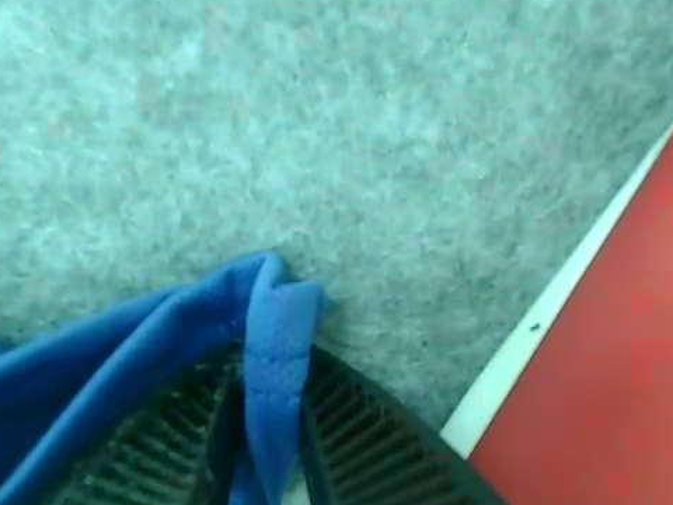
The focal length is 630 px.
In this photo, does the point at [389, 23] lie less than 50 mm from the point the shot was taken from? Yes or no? No
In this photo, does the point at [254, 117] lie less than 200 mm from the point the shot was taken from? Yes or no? Yes
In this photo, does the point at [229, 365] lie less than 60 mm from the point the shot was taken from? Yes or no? No
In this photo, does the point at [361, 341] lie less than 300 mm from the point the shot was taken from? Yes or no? Yes
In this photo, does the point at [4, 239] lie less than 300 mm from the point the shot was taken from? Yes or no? Yes
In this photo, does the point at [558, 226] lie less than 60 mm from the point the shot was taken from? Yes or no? No
